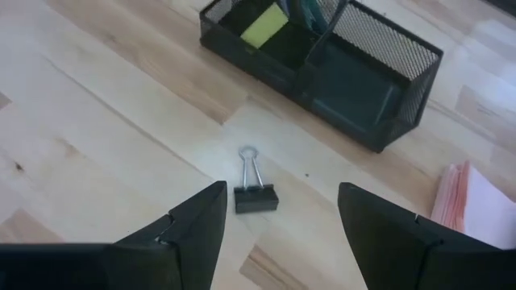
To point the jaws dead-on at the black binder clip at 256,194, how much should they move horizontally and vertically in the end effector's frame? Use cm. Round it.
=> 1cm to the left / 5cm down
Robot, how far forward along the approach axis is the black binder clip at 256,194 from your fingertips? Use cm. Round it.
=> About 9cm
